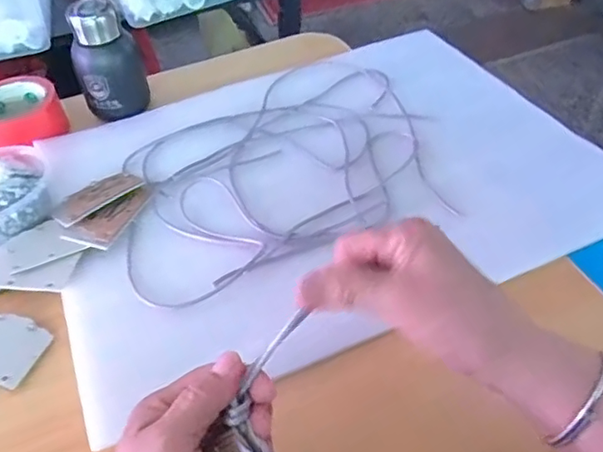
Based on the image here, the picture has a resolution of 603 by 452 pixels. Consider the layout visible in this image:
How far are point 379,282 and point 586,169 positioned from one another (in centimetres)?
36.7

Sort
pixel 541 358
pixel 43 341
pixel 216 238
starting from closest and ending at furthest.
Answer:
pixel 541 358 < pixel 43 341 < pixel 216 238

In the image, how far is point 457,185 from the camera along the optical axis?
653 millimetres

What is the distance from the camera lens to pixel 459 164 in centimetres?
64.4

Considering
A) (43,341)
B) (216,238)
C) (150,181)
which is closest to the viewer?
(43,341)

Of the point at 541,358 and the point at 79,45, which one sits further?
the point at 79,45

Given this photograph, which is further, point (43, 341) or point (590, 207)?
point (590, 207)

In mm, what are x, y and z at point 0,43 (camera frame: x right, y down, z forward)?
(-387, -235, 697)

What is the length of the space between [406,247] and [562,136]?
0.37 meters

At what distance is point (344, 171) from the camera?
1.799ft

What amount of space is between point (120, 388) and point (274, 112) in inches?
13.46

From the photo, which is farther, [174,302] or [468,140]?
[468,140]

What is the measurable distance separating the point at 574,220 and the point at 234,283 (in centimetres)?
35.9

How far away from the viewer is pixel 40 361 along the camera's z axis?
0.43 meters

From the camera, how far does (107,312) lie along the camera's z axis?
441mm

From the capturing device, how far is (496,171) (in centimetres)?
61.7

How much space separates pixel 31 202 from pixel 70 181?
58 millimetres

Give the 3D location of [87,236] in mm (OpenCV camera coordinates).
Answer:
(-195, 9, 497)

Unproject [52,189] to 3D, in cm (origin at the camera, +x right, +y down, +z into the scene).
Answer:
(-24.7, -3.6, 54.0)

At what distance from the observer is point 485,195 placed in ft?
2.08

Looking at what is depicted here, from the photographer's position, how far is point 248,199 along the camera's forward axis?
20.75 inches

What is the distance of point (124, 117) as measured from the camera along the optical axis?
638mm

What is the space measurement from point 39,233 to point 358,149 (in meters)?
0.32
